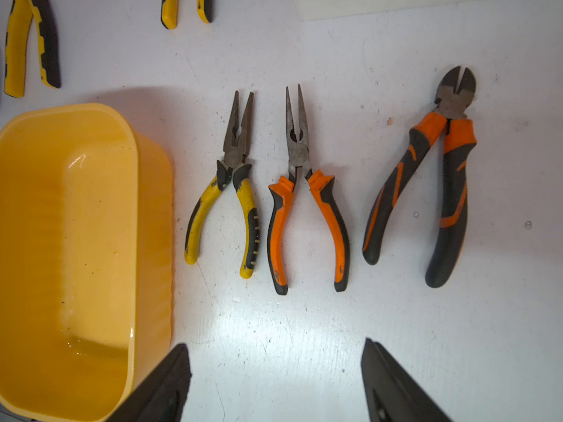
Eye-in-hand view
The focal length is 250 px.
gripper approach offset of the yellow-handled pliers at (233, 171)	6.6 inches
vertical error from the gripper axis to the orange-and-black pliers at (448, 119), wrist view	2.4 inches up
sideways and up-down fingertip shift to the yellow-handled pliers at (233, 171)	1.9 inches to the left, 0.6 inches up
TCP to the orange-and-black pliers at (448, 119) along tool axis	5.8 inches
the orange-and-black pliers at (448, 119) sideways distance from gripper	5.1 inches to the right
